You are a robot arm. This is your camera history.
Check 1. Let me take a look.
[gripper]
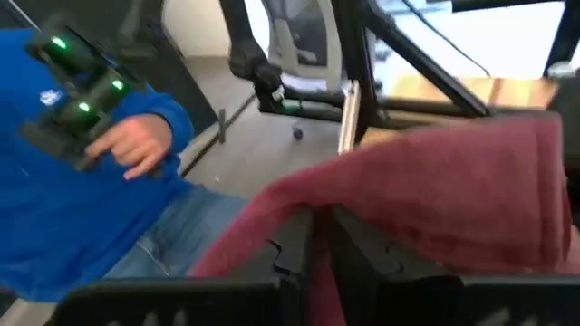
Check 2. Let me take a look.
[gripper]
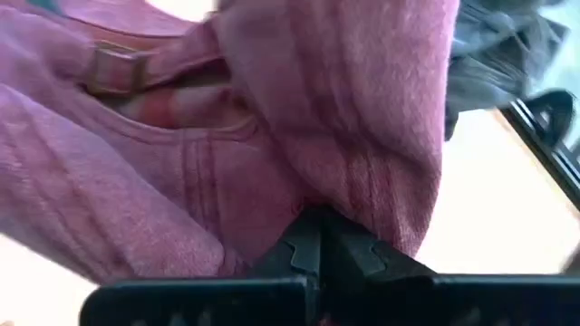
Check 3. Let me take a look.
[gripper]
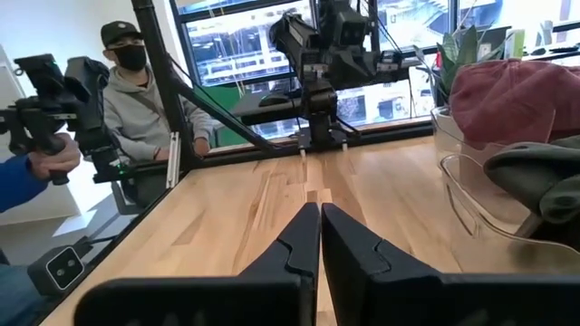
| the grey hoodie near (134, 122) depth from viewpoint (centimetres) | 146.5 |
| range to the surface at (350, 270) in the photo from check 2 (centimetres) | 6.7 |
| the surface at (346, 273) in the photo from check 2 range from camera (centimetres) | 6.9 |
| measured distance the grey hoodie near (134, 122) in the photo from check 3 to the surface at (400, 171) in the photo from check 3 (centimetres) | 136.8 |
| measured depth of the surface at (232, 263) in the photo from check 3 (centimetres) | 39.0 |
